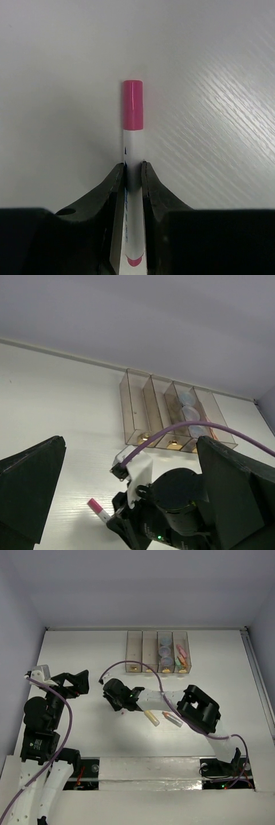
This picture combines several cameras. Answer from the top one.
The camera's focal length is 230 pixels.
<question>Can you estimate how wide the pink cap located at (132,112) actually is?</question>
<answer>Somewhere near 1.3 cm.</answer>
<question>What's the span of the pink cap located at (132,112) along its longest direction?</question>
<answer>About 3.0 cm.</answer>
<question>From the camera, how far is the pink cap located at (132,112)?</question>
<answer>I'd estimate 14.0 cm.</answer>
